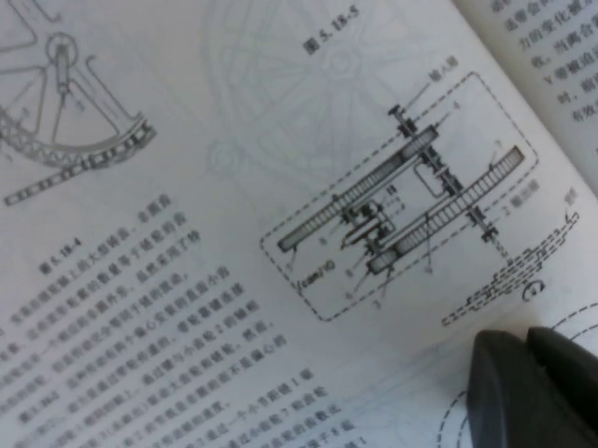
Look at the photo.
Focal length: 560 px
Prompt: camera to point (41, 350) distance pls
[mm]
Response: 164 mm

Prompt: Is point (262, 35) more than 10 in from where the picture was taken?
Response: no

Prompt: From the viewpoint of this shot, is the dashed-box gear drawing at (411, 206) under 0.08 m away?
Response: no

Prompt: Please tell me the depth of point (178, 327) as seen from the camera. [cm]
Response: 15.5 cm

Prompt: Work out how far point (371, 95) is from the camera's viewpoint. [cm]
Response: 14.6 cm

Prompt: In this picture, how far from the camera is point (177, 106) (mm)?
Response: 149 mm

